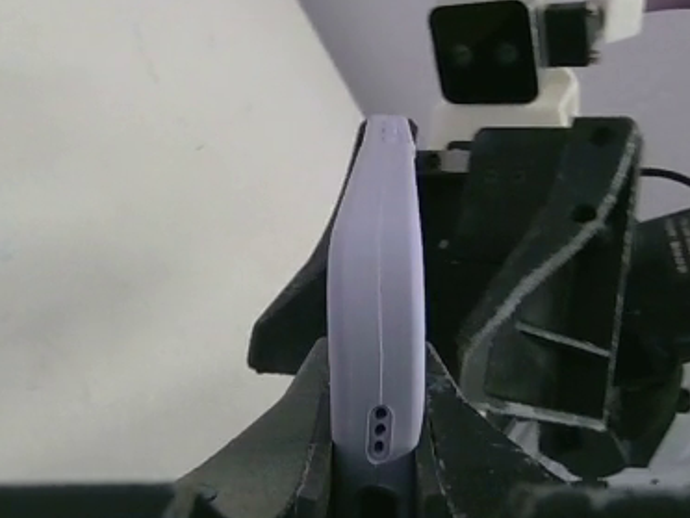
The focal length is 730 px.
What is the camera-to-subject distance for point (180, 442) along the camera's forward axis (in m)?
0.457

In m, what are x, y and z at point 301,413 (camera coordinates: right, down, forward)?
(-0.006, 0.022, 0.102)

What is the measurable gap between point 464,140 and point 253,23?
1.678 feet

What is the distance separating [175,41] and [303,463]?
609 mm

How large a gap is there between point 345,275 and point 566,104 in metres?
0.205

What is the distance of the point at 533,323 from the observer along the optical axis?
0.667 ft

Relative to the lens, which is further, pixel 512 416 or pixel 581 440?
pixel 581 440

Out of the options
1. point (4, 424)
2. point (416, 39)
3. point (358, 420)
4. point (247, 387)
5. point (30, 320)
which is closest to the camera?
point (358, 420)

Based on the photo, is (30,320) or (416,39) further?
(416,39)

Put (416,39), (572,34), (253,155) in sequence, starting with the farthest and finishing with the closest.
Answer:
(416,39), (253,155), (572,34)

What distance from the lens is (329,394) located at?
10.9 cm

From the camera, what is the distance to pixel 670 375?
0.322m

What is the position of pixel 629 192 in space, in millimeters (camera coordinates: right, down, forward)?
(93, -22, 233)

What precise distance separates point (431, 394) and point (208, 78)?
0.582 meters

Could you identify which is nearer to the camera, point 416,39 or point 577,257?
point 577,257

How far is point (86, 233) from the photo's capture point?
47.7cm

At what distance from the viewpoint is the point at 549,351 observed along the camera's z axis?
21.4 cm

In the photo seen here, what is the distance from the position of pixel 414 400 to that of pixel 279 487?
2.6 cm

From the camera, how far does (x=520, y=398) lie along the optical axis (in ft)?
0.638

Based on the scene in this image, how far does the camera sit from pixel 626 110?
29.54 inches

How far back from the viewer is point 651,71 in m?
0.729

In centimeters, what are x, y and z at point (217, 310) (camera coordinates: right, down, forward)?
(-9.1, 3.8, 53.2)

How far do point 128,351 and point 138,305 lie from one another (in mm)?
36
